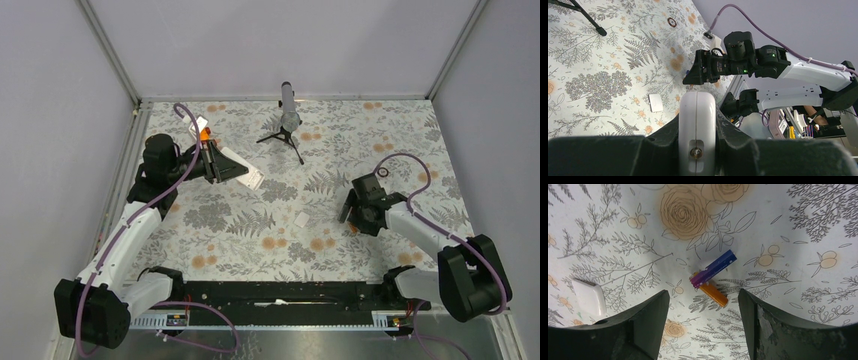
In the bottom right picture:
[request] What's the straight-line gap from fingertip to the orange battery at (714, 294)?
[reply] 0.4 in
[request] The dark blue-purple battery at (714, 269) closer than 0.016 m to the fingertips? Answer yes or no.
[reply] No
